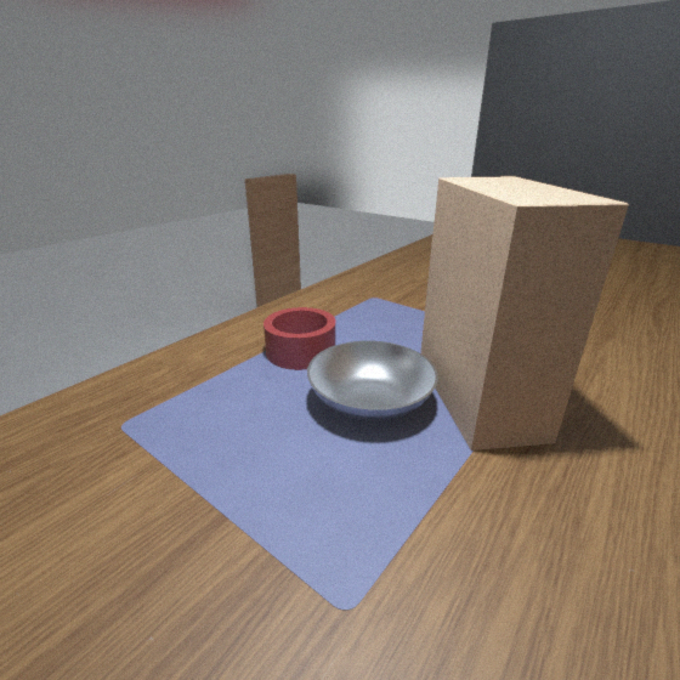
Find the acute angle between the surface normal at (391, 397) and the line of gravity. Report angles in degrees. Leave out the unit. 1
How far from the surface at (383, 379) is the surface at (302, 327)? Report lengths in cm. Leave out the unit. 16.2
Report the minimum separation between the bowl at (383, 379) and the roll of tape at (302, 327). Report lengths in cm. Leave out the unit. 2.6
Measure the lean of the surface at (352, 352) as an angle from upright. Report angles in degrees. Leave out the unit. 28
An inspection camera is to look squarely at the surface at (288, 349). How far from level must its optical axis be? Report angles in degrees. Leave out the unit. 0
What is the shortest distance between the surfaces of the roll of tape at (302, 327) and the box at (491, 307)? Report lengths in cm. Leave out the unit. 11.7
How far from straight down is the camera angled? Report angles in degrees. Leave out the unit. 63
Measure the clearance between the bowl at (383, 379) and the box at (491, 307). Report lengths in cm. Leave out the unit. 1.0
